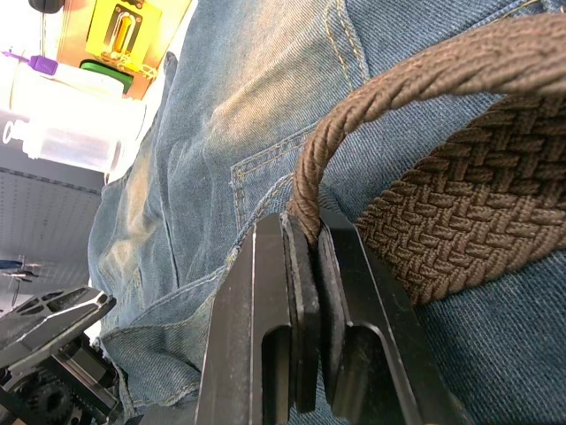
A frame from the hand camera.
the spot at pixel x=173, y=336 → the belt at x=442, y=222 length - 145 mm
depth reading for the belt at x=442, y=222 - 82 mm
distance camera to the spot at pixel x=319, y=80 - 145 mm
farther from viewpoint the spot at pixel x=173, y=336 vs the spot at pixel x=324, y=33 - the spot at pixel x=173, y=336
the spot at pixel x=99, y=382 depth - 181 mm
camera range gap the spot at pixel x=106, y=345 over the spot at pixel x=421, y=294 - 98 mm
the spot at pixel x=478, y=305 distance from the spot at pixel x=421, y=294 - 12 mm
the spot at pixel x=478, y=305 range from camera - 78 mm
